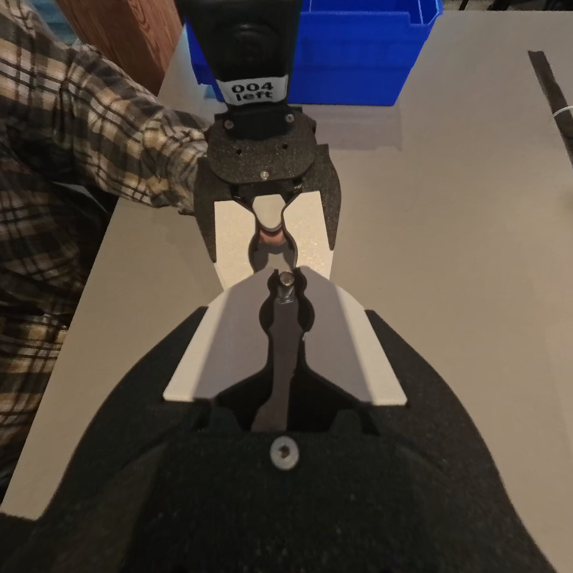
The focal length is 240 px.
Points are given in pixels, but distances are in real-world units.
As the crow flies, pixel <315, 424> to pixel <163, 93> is 20.0 in.
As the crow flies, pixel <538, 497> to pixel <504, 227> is 10.3 in.
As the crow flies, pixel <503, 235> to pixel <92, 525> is 15.1 in.
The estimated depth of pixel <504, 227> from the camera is 11.1 in.
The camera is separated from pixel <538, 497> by 7.8 in.
